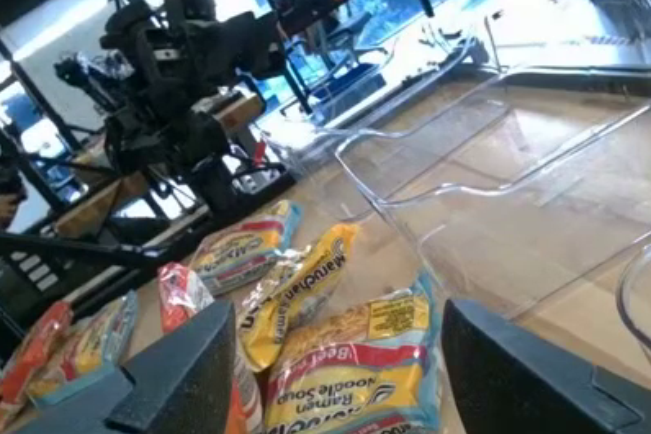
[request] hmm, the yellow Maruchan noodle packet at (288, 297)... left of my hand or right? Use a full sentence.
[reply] To center on the yellow Maruchan noodle packet at (288, 297), the arm must translate left.
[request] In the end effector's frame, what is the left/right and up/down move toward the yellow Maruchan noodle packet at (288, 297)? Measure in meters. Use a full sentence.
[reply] Aligning the claw with the yellow Maruchan noodle packet at (288, 297) in the tool frame takes 0.019 m left and 0.112 m down.
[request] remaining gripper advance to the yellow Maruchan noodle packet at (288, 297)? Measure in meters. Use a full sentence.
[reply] The yellow Maruchan noodle packet at (288, 297) lies ahead of the gripper tips, along the gripper axis, by 0.238 m.
